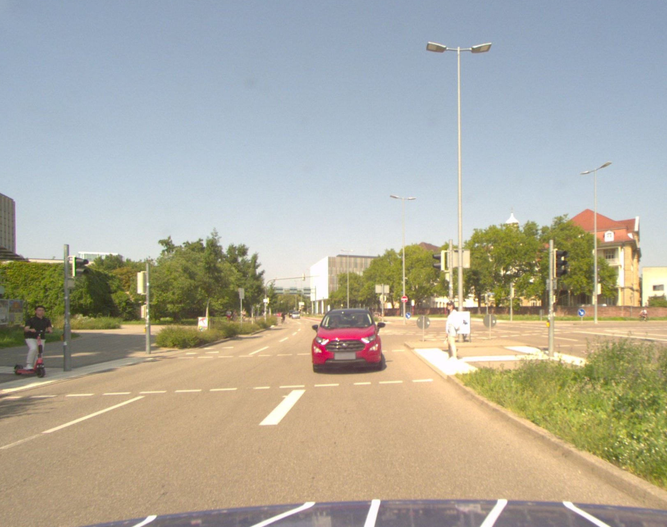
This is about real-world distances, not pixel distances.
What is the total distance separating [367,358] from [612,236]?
84.1 m

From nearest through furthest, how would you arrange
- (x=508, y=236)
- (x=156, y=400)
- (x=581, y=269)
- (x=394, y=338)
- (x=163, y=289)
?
(x=156, y=400), (x=394, y=338), (x=163, y=289), (x=581, y=269), (x=508, y=236)

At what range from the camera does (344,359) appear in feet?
27.8

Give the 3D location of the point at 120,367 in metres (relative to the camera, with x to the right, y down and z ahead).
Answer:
(-6.71, 3.40, 12.53)

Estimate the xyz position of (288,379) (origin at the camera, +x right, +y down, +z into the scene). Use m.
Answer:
(-1.08, 2.91, 9.21)

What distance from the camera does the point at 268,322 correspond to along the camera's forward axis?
127 ft

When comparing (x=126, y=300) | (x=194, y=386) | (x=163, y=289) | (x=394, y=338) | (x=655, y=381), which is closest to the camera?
(x=655, y=381)

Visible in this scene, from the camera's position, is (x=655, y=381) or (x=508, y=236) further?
(x=508, y=236)

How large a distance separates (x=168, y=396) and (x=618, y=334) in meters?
21.0

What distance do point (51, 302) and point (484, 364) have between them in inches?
1605

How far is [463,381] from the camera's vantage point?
687cm

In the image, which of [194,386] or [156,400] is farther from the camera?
[194,386]

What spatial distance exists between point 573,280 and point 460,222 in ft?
191

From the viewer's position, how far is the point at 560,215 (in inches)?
2541

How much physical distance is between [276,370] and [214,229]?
514 inches

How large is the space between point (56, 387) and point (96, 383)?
76 cm

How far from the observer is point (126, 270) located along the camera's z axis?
85231mm

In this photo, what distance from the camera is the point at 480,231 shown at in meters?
75.7

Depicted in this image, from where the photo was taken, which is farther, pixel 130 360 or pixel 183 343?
pixel 183 343

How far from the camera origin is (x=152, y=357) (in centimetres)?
1481

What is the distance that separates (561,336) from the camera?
56.9 feet

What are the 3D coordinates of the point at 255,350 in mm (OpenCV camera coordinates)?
(-3349, 3913, 16802)

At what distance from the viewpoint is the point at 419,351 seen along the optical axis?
13.3 metres
